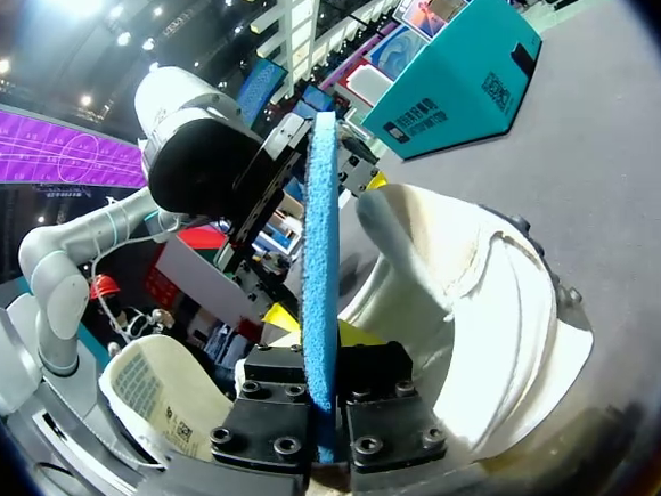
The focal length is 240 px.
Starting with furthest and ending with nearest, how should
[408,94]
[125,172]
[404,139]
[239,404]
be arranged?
1. [125,172]
2. [404,139]
3. [408,94]
4. [239,404]

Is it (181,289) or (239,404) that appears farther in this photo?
(181,289)

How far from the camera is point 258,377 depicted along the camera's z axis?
75 mm

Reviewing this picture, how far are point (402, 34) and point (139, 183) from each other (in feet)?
31.413

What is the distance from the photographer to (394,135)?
18.05 inches

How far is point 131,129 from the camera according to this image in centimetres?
404.6

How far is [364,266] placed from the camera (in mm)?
377

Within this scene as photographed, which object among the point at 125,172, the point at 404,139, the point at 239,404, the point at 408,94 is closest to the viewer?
the point at 239,404

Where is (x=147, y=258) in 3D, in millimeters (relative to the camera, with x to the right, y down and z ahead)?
(-4452, 321, 4677)

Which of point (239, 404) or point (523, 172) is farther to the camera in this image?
point (523, 172)

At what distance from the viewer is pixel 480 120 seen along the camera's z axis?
0.230 metres

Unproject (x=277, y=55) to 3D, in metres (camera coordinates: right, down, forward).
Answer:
(-1.710, -6.181, 5.845)

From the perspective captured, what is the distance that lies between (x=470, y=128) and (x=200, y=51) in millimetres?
6933

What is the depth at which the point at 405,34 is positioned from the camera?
5.134 metres

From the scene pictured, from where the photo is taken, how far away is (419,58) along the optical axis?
0.205 m

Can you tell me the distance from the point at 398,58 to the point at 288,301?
866.4 cm

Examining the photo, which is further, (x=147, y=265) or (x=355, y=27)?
(x=355, y=27)

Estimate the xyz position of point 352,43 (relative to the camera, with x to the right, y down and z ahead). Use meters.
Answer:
(0.816, -7.164, 6.269)

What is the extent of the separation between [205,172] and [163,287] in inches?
236.58

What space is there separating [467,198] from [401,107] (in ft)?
0.697

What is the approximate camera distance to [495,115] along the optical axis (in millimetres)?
206

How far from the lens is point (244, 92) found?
602.0 centimetres

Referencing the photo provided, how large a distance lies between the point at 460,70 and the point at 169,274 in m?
5.600
